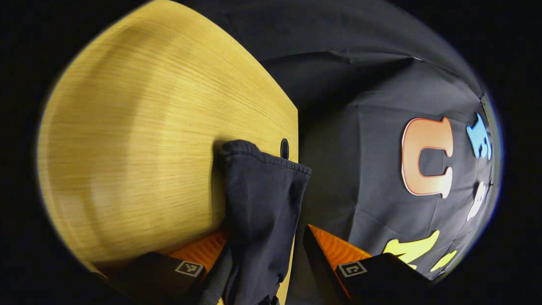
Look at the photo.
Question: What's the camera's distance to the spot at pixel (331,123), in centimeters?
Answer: 41.5 cm.

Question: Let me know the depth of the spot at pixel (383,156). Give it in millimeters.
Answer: 352 mm from the camera.

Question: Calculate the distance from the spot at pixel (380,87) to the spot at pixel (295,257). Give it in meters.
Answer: Best guess: 0.722 m.

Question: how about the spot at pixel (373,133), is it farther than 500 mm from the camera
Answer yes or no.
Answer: No

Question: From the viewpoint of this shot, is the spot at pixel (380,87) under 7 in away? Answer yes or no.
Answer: No

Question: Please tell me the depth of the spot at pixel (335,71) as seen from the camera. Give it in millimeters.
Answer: I'd say 443 mm.

